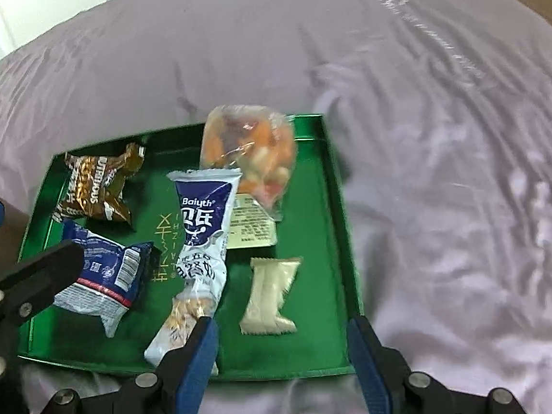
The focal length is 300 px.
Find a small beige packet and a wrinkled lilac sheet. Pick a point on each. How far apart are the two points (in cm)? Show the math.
Small beige packet: pixel (270, 296), depth: about 19.6 cm
Wrinkled lilac sheet: pixel (484, 164), depth: about 26.1 cm
Gap in the image plane: about 25.8 cm
Depth gap = 26.1 - 19.6 = 6.5 cm
Straight-line distance = sqrt(gap in the image plane^2 + depth gap^2) = sqrt(25.8^2 + 6.5^2) = 26.6 cm
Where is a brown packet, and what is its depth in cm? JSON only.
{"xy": [98, 190], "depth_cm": 22.7}
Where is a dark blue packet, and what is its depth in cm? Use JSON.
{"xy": [113, 275], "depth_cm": 18.8}
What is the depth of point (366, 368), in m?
0.089
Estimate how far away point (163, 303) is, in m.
0.217
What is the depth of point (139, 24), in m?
0.424
